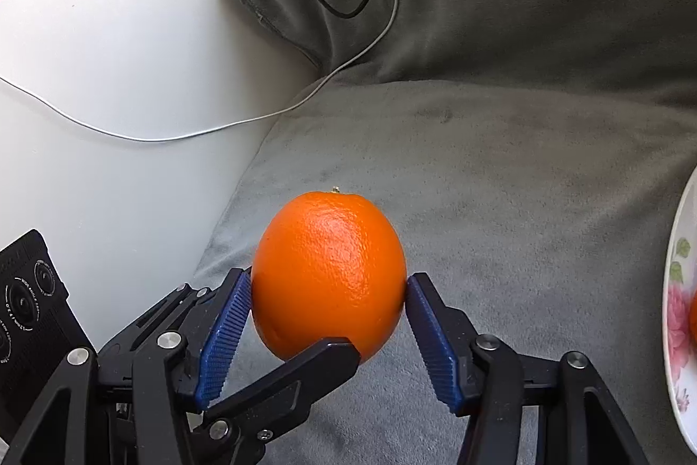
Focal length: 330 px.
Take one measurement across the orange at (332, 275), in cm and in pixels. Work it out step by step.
Real size ≈ 5.7 cm
Endpoints: (251, 274), (405, 277)
Apparent size = √((405 - 251)² + (277 - 274)²) = 154 px
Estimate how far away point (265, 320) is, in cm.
11.1
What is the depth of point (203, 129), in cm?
35.2
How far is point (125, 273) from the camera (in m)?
0.319
